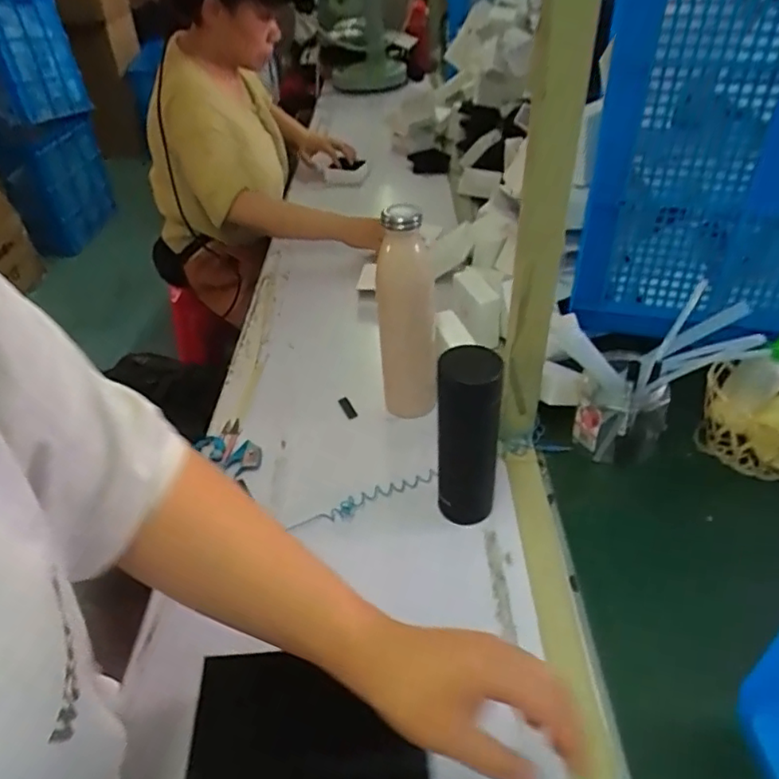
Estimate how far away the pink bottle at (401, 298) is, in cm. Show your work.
Endpoints: (401, 203), (410, 419)
Actual size: about 26.3 cm
Apparent size = sqrt((410 - 401)^2 + (419 - 203)^2) = 216 px
Focal length: about 610 px
Depth = focal length * actual size / apparent size = 610 * 26.3 / 216 = 74.3 cm
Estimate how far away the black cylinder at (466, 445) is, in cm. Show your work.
Endpoints: (470, 344), (470, 525)
Actual size: about 19.4 cm
Apparent size = 525 - 344 = 181 px
Depth = focal length * actual size / apparent size = 610 * 19.4 / 181 = 65.4 cm
